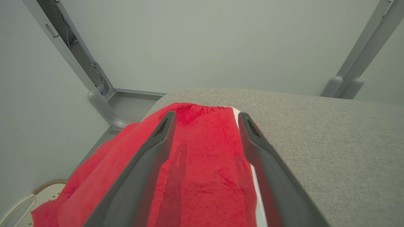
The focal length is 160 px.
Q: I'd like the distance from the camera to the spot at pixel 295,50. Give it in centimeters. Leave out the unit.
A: 45.8
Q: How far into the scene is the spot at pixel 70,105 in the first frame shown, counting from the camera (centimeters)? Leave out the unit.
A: 44.7
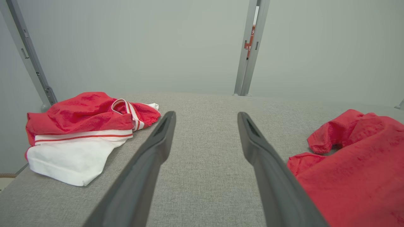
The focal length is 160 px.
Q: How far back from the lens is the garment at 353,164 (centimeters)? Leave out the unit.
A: 19.8
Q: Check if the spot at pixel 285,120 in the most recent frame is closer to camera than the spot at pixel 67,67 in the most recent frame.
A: Yes
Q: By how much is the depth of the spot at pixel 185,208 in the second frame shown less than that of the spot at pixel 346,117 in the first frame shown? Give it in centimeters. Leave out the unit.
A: 4.5
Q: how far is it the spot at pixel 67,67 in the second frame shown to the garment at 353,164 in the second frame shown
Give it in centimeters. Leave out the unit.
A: 103.3
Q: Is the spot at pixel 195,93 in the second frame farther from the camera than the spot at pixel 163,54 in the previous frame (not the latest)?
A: No
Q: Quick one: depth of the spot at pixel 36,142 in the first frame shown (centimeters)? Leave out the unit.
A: 37.7
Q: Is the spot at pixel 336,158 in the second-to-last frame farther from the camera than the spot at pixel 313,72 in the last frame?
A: No
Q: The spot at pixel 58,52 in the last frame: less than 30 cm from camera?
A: No
